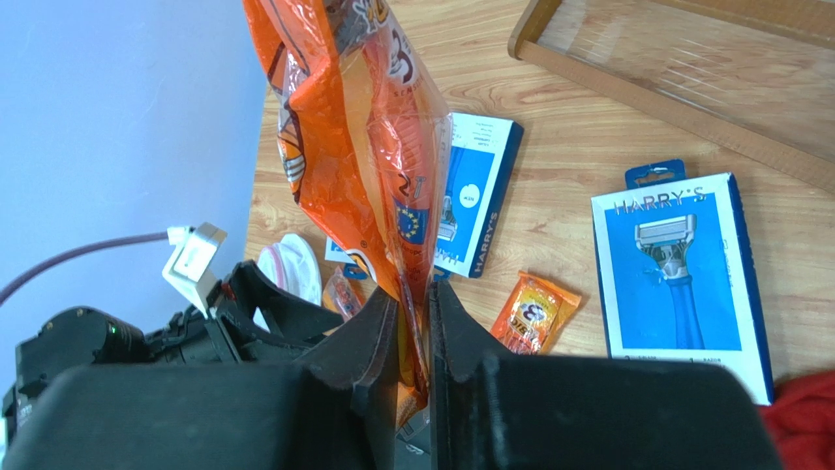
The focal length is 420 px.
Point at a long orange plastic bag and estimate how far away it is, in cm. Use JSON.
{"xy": [363, 113], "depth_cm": 10.7}
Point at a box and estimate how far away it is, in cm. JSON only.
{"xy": [680, 292], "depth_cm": 37.0}
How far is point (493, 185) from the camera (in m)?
0.486
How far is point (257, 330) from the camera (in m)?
0.347
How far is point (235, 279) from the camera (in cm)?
41.4
